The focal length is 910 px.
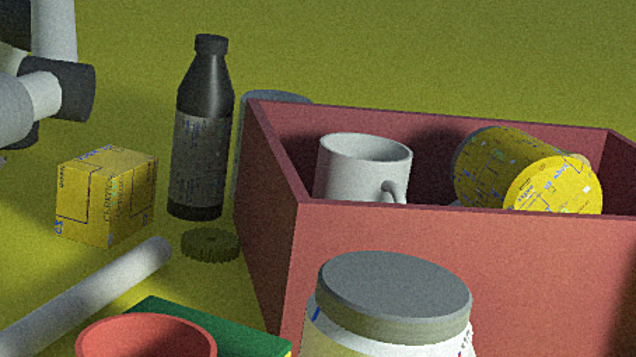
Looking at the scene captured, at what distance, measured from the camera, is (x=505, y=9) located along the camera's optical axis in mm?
2725

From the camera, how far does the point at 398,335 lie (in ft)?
1.39

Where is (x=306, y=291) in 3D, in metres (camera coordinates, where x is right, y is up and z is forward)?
(-0.008, -0.078, 0.628)

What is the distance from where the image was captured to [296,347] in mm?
642

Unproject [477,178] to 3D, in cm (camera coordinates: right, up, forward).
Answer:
(13.0, 0.0, 74.2)

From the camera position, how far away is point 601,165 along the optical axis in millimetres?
927

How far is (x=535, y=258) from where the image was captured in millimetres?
657

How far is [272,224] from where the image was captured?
685 mm

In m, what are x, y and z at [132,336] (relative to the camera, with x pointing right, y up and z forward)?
(-0.095, -0.081, 0.473)

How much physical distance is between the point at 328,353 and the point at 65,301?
0.26 m

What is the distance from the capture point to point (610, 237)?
664 millimetres

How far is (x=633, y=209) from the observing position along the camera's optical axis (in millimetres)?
866

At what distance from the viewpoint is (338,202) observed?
615mm
